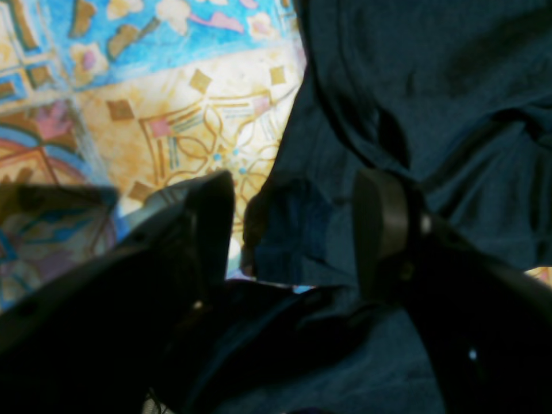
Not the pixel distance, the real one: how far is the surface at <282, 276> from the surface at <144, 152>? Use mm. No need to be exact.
80
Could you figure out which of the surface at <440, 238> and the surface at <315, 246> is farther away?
surface at <315, 246>
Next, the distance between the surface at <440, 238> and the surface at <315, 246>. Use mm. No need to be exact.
75
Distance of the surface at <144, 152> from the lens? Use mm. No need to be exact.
131
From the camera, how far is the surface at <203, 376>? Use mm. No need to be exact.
126
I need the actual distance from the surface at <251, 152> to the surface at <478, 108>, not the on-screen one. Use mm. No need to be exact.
117
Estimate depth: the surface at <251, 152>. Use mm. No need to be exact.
143
